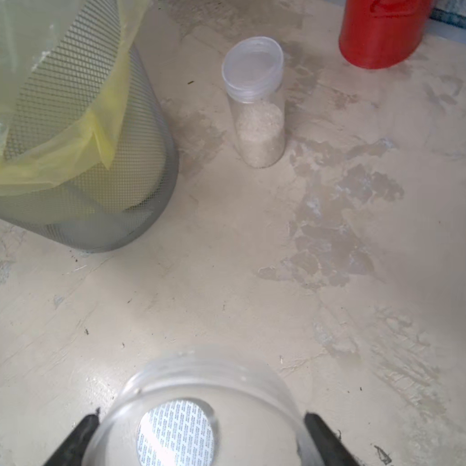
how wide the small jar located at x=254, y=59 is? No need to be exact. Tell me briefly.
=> Looks like 5 cm.
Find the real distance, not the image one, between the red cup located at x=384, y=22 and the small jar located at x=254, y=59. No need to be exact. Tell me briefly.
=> Looks like 17 cm.
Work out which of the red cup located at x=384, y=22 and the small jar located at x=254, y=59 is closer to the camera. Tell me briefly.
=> Looks like the small jar.
